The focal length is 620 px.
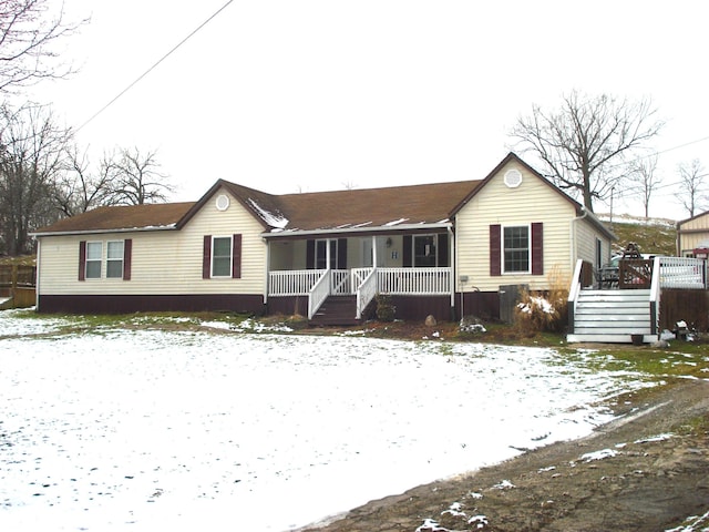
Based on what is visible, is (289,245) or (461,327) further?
(289,245)

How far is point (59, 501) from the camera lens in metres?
4.67

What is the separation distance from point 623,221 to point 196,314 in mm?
49997

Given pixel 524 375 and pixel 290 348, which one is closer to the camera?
pixel 524 375

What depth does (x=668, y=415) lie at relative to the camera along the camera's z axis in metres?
7.77

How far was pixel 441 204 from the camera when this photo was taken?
70.9 ft

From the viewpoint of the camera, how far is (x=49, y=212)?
47.8 m

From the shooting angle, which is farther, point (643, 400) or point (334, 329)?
point (334, 329)

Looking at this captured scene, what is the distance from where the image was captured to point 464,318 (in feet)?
57.6

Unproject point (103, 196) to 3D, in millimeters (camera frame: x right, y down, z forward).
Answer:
(-20153, -5561, 49594)

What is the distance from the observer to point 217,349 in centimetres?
1361

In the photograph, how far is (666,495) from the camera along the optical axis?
4.72 m

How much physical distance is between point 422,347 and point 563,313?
4.45 meters

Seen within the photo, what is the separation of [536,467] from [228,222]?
1821cm

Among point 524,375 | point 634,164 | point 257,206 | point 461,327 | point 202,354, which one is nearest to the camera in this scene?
point 524,375

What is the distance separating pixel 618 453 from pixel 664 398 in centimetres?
330

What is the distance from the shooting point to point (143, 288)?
23.7 m

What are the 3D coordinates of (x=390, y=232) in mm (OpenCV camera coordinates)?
(1184, -1112, 20312)

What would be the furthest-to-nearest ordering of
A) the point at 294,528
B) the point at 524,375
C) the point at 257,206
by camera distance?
the point at 257,206 > the point at 524,375 > the point at 294,528

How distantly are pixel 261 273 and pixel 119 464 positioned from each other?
16.4 meters

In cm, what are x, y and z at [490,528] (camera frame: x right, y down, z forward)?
(92, 177, 418)

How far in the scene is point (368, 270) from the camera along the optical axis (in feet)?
66.6

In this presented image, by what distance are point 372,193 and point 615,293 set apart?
1117 centimetres
